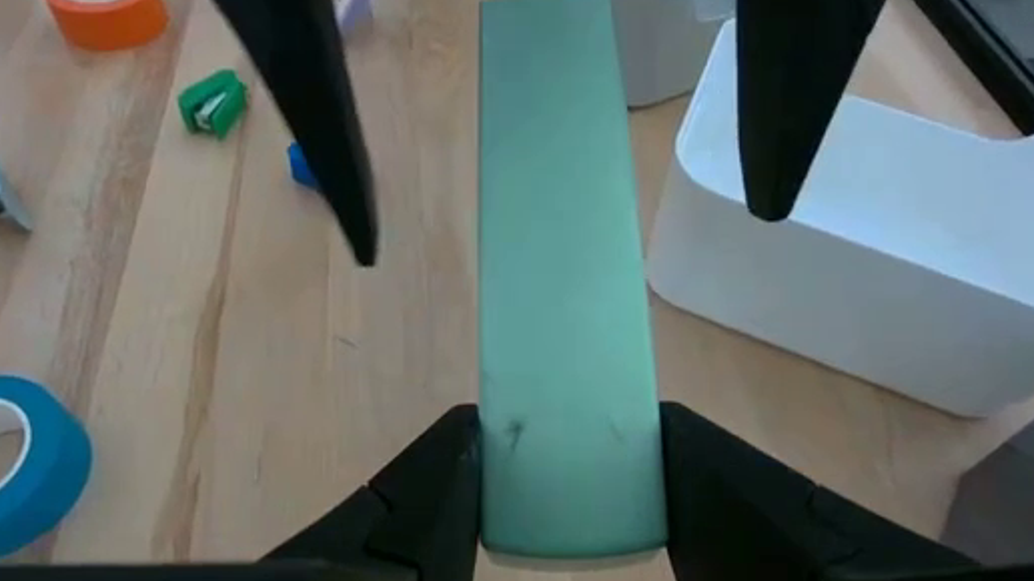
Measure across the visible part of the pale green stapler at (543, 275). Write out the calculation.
Physical size ≈ 2.7 cm
Endpoints: (477, 280), (641, 270)
Size in the image = sqrt((641 - 477)^2 + (280 - 270)^2) = 164 px
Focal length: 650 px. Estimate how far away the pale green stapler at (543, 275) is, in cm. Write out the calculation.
Depth = focal length * physical size / size in the image = 650 * 2.7 / 164 = 10.7 cm
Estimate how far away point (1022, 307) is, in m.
0.231
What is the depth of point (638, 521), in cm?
9.3
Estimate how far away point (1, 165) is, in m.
0.330
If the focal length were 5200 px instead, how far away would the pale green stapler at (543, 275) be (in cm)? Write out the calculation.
Depth = focal length * physical size / size in the image = 5200 * 2.7 / 164 = 85.6 cm
